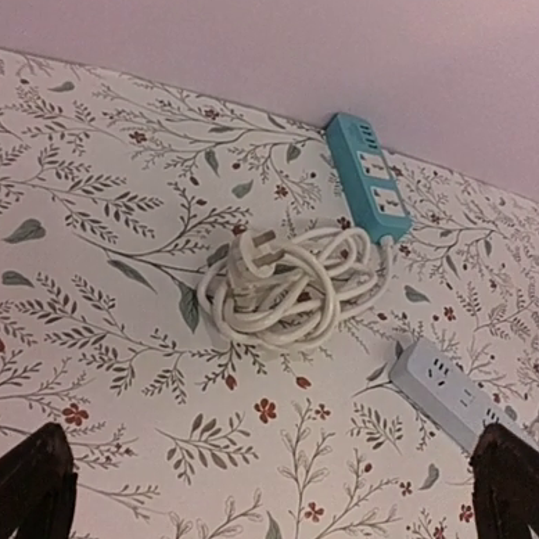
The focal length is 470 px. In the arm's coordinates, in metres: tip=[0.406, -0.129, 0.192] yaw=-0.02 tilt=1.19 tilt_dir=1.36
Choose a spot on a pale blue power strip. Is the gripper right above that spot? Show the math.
Pale blue power strip: pixel (369, 184)
Spot straight below the gripper: (127, 510)
Error right in the picture ≈ 0.185 m
Error up in the picture ≈ 0.310 m
Picture right, in the arm's axes = (cos(yaw), sin(yaw)) = (cos(-0.02), sin(-0.02)) = (1.000, -0.020)
Picture up, in the arm's axes = (-sin(yaw), cos(yaw)) = (0.020, 1.000)
Move = error right · picture right + error up · picture up = 0.185 · (1.000, -0.020) + 0.310 · (0.020, 1.000) = (0.191, 0.306) m
Target = tip + move = (0.406, -0.129) + (0.191, 0.306) = (0.597, 0.177) m
Length of the move = √(0.191² + 0.306²) = 0.361 m
Lined up (within 0.02 m)? 0.361 ≥ 0.02, so no
